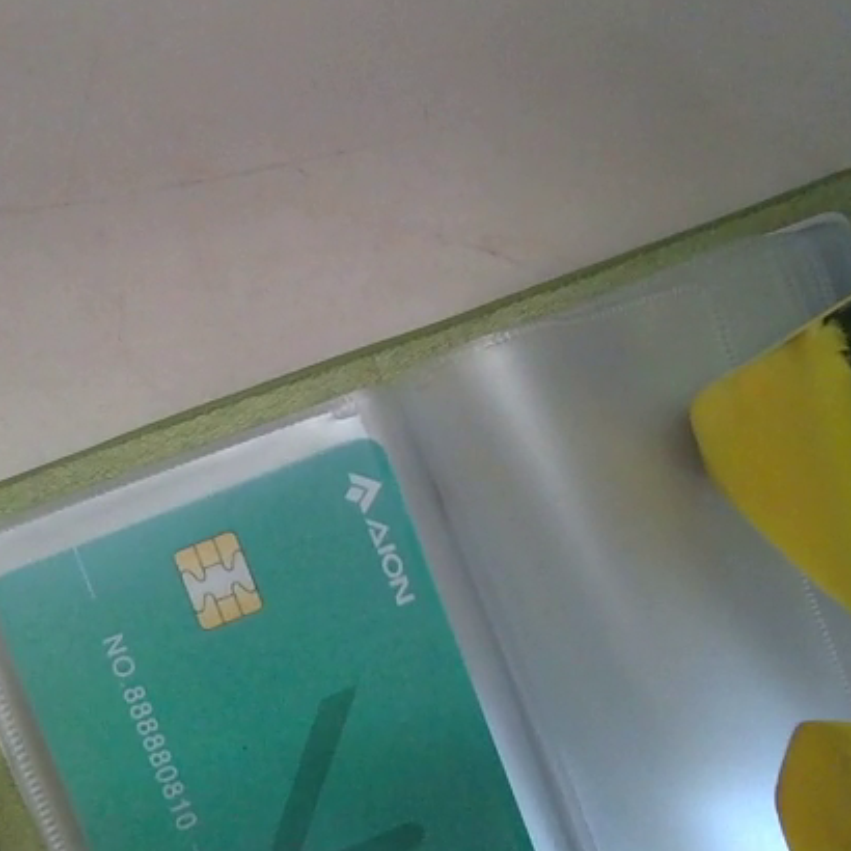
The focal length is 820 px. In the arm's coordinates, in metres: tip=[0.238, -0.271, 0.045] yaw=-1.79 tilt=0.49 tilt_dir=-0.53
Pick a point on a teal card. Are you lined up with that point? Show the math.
Teal card: at (241, 671)
Where the gripper would land: (348, 721)
Offset right in the picture: about -0.014 m
Offset up in the picture: about 0.008 m
Picture right, in the arm's axes = (cos(yaw), sin(yaw)) = (cos(-1.79), sin(-1.79)) = (-0.217, -0.976)
Picture up, in the arm's axes = (-sin(yaw), cos(yaw)) = (0.976, -0.217)
Move = offset right * picture right + offset up * picture up = -0.014 * (-0.217, -0.976) + 0.008 * (0.976, -0.217) = (0.011, 0.012) m
New position = tip + move = (0.238, -0.271) + (0.011, 0.012) = (0.249, -0.259) m
Length of the move = sqrt(0.011^2 + 0.012^2) = 0.016 m
Lined up (within 0.02 m)? 0.016 < 0.02, so yes
